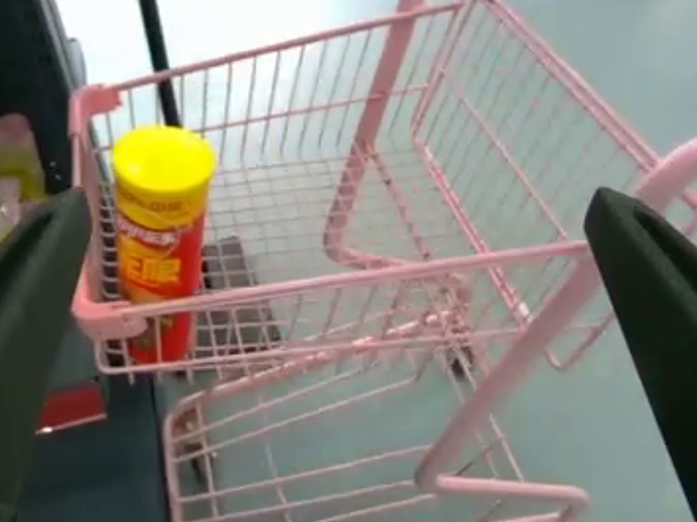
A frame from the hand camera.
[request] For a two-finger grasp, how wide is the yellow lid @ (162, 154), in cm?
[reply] 6.7 cm
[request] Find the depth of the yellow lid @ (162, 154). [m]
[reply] 0.432 m
